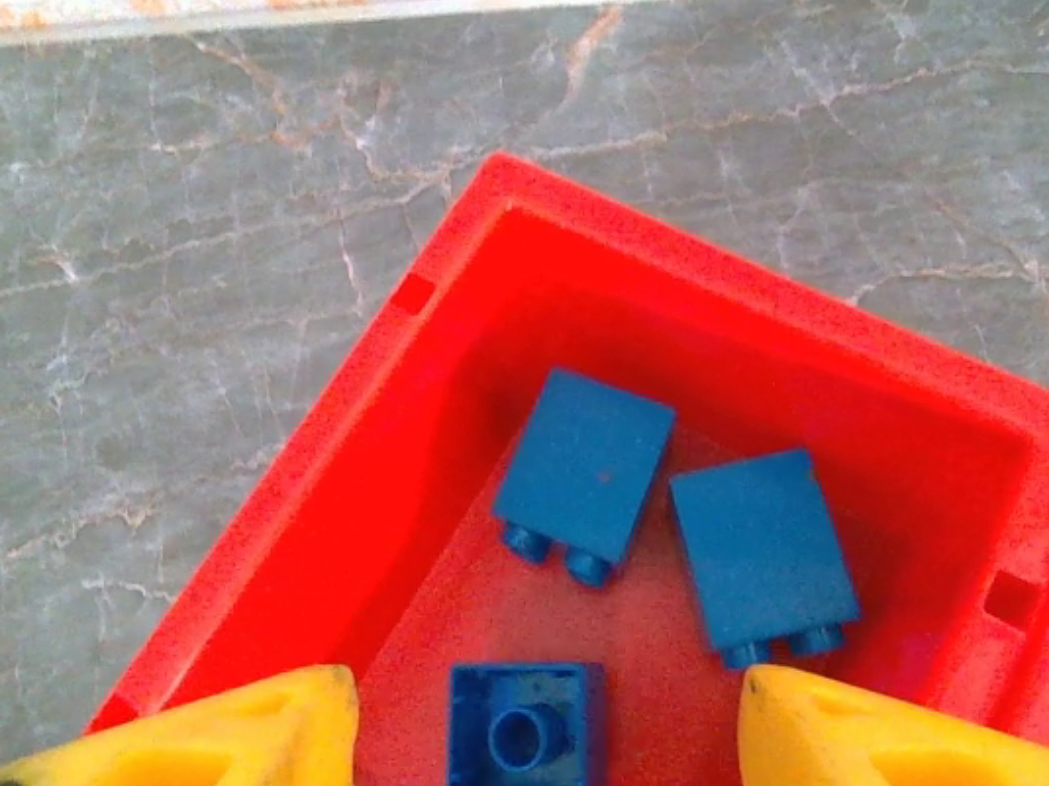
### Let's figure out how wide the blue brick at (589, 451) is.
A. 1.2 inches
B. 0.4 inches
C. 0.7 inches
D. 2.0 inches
A

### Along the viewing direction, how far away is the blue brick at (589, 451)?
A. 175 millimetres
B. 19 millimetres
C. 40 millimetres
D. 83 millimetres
A

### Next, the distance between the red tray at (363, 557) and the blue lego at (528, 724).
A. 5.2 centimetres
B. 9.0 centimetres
A

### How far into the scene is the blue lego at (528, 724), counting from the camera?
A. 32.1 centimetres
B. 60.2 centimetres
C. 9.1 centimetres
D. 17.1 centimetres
D

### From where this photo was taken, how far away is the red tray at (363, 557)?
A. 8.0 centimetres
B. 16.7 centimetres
B

